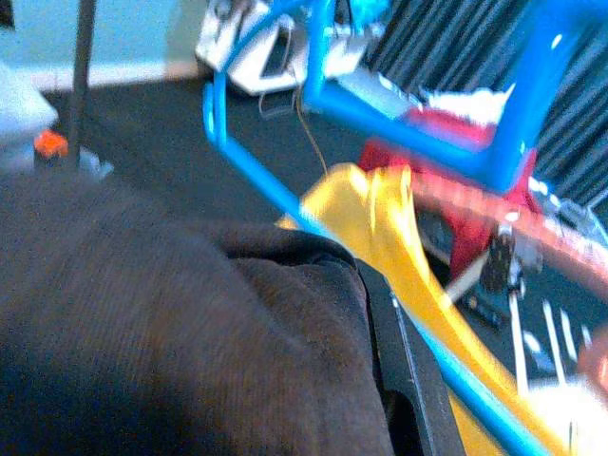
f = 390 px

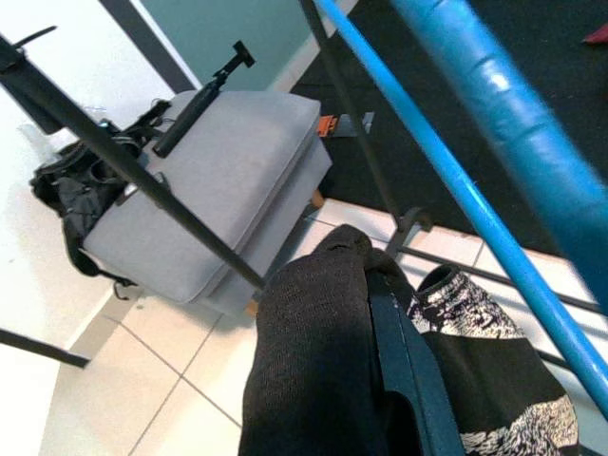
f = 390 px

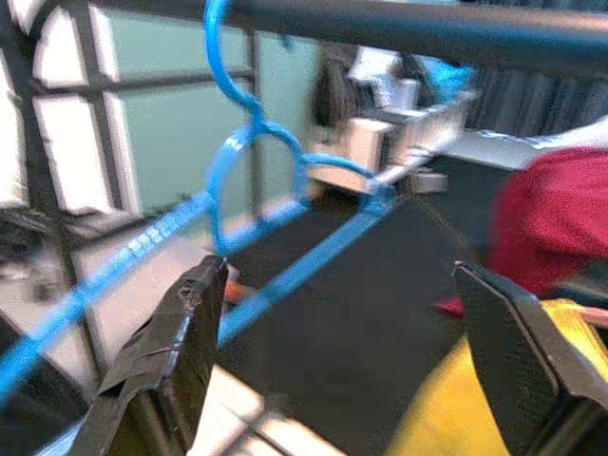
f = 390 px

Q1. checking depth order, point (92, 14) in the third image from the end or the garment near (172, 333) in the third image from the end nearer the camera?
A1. The garment near (172, 333) in the third image from the end

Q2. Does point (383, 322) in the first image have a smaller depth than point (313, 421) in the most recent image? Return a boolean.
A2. True

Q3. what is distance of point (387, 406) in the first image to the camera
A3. 2.6 inches

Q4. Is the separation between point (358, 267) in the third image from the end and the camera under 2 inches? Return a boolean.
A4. False

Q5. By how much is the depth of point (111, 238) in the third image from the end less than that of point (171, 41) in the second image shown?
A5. 40.6 inches

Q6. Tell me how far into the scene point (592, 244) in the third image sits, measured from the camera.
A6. 34.0 inches

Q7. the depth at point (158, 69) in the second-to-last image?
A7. 42.4 inches

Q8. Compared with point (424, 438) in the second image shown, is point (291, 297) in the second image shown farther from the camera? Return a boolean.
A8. True

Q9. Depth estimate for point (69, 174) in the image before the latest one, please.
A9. 33.6 inches

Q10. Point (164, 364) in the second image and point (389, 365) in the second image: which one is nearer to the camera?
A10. Point (389, 365) in the second image

